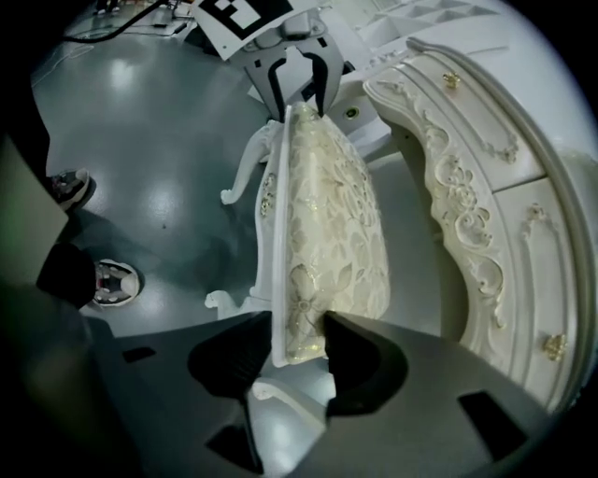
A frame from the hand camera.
From the viewpoint of this photo, the spot at pixel (214,174) is 476 millimetres away.
Of the pair the spot at pixel (405,244) and the spot at pixel (379,170), the one farther out is the spot at pixel (379,170).
From where the picture was taken, the spot at pixel (390,143) is about 475 millimetres away.
When the spot at pixel (411,239) and the spot at pixel (177,317) are compared by distance to the camera, the closer is the spot at pixel (177,317).
The spot at pixel (379,170) and the spot at pixel (390,143) are 149 millimetres apart.
From the lens, the spot at pixel (190,261) is about 404 millimetres away.
The real-world distance between the spot at pixel (190,261) and the spot at pixel (411,239) is approximately 823 millimetres.
